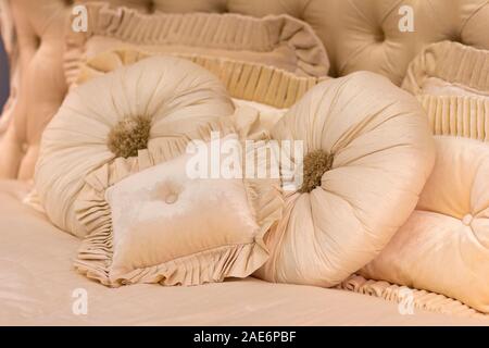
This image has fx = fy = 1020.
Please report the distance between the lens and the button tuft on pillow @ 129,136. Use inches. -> ~83.1 inches
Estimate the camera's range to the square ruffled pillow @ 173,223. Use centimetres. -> ~188.5 centimetres
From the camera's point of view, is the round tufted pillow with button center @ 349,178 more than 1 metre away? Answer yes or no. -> Yes
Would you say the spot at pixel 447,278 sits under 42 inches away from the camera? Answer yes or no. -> No
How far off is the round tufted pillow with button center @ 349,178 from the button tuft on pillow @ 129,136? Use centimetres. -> ~50.5 centimetres
